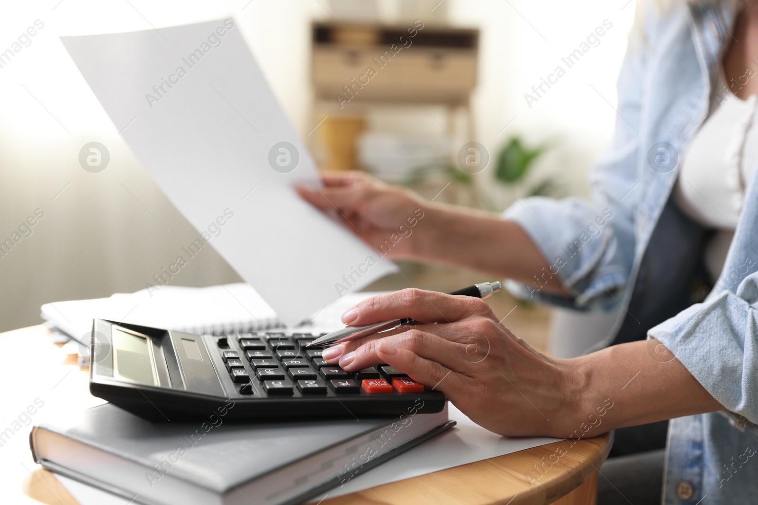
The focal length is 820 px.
please estimate depth for the black calculator
(Unit: cm) Roughly is fine. 44cm.
Would you say the white paper sheet @ [225, 158] or the silver pen is farther from the camera? The white paper sheet.
Actual length of the black calculator, please. (Unit: cm) Roughly is fine. 19cm.
